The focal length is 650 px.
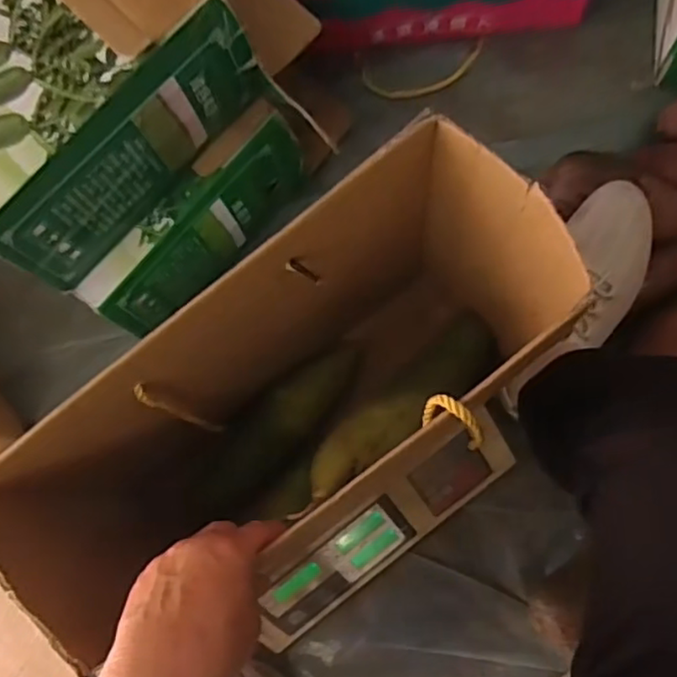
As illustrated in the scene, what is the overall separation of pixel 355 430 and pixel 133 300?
29.3 centimetres

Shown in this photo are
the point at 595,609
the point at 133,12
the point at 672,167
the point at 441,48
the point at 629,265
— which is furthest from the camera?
the point at 441,48

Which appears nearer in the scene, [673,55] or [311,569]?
[311,569]

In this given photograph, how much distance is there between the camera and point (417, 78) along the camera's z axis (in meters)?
0.853

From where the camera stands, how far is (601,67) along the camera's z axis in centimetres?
78.6

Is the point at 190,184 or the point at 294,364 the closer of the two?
the point at 294,364

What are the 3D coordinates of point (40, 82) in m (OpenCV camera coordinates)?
(-0.231, -0.186, 0.552)

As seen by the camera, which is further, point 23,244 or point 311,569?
point 311,569

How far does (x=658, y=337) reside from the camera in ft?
2.175

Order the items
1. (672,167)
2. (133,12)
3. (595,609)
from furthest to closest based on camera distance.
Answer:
(672,167), (133,12), (595,609)

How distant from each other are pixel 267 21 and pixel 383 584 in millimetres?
579

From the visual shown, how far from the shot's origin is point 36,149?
1.754 ft

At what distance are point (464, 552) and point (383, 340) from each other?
0.251 metres

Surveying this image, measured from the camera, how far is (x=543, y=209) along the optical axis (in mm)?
384

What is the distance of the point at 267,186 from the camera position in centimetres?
74.2

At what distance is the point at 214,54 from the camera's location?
57.6cm

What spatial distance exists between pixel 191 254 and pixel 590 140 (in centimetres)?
46.9

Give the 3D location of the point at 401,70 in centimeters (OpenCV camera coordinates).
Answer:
(7.4, -30.0, 85.2)

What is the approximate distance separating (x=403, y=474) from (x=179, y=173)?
1.175 ft

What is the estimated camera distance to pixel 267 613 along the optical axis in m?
0.629

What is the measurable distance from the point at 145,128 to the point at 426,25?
1.335 ft

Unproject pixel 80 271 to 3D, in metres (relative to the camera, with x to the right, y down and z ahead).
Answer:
(-0.247, -0.052, 0.642)

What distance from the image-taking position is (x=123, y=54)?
545 millimetres
